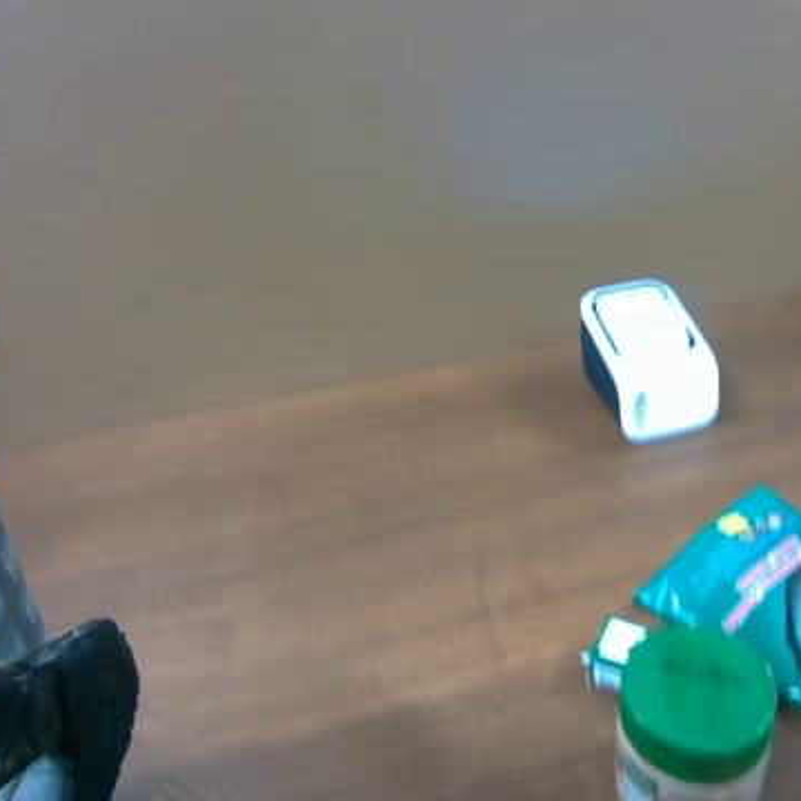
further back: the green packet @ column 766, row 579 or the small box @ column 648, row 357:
the small box
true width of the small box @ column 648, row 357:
10.7 cm
